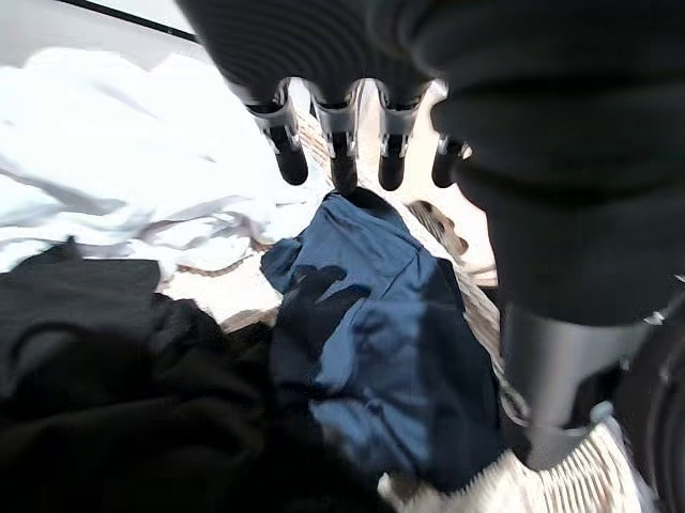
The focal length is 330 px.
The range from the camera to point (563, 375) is 0.072 metres.
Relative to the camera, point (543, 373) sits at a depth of 0.074 metres.
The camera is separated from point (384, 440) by 0.209 metres.
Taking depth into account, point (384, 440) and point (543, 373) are 0.159 metres apart.
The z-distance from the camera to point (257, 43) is 0.073 metres.
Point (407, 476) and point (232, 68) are 0.225 metres apart.
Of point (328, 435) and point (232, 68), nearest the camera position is point (232, 68).
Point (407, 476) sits 0.208 metres from the camera.
